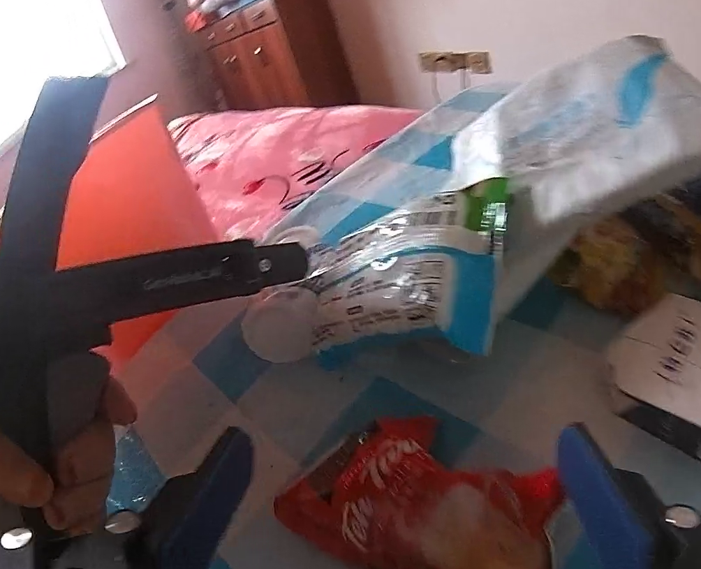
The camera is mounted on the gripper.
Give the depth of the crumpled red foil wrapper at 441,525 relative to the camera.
approximately 10.7 cm
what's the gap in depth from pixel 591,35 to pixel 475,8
approximately 25.3 cm
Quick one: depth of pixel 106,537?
approximately 6.4 cm
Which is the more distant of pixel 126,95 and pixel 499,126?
pixel 126,95
